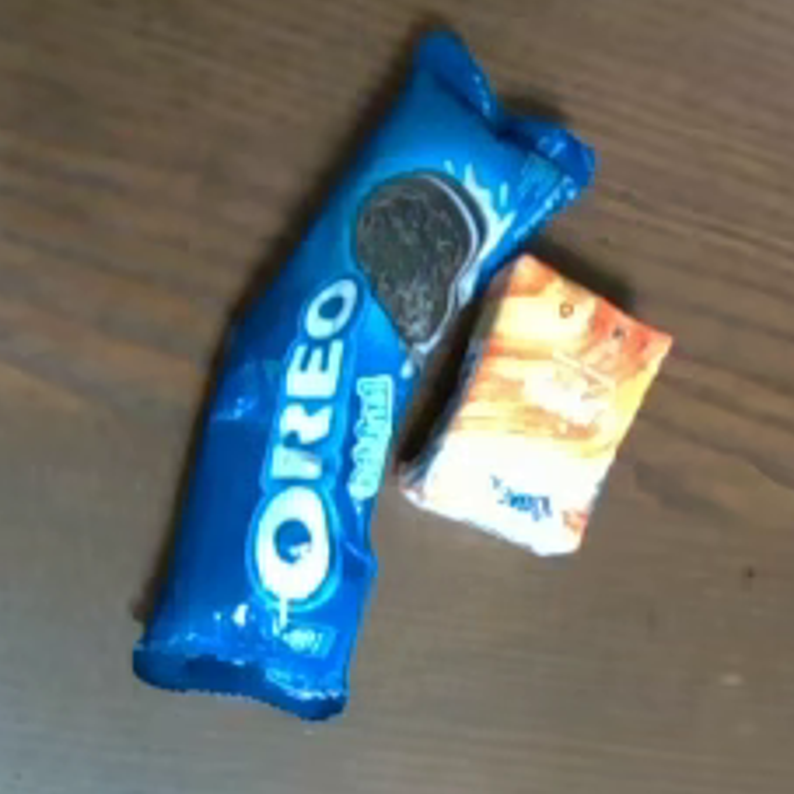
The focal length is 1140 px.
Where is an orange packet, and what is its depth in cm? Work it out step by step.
Pixel: (561, 358)
Endpoints: (483, 525), (592, 294)
Size in the image = √((592 − 483)² + (525 − 294)²) = 255 px
Real size ≈ 7.1 cm
Depth = focal length × real size / size in the image = 1140 × 7.1 / 255 = 31.7 cm
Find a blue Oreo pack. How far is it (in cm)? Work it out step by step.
Pixel: (463, 180)
Endpoints: (209, 690), (488, 88)
Size in the image = √((488 − 209)² + (690 − 88)²) = 664 px
Real size ≈ 18.7 cm
Depth = focal length × real size / size in the image = 1140 × 18.7 / 664 = 32.1 cm
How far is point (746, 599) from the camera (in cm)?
37.8
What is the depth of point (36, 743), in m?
0.318
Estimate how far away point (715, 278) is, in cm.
36.4
